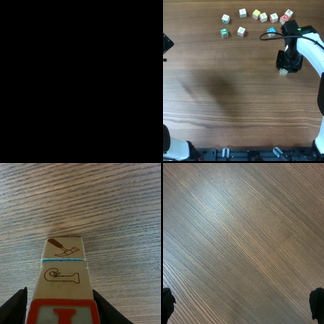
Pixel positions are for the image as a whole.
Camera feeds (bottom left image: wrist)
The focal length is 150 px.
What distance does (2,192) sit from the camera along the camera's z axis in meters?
0.10

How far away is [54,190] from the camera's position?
100mm

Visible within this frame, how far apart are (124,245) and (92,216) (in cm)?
3.8

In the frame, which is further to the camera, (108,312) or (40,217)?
(40,217)

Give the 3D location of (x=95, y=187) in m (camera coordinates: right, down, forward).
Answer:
(0.010, -0.038, 0.101)

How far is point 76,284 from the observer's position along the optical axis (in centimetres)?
8.0

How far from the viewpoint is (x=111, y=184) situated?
10.2 centimetres

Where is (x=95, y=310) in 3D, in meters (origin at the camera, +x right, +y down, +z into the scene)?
(0.007, 0.031, 0.069)

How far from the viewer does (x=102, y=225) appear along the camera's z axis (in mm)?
116

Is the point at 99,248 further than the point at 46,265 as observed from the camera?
Yes

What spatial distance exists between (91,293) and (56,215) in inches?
2.44

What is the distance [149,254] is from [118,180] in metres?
0.07

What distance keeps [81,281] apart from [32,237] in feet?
0.20

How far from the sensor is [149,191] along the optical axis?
106 mm

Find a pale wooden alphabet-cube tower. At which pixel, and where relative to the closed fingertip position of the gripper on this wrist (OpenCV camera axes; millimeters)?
(66, 248), offset (4, -31, 12)

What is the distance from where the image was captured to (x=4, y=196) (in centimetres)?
9.8

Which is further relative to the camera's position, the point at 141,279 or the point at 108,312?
the point at 141,279

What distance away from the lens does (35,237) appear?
117 mm
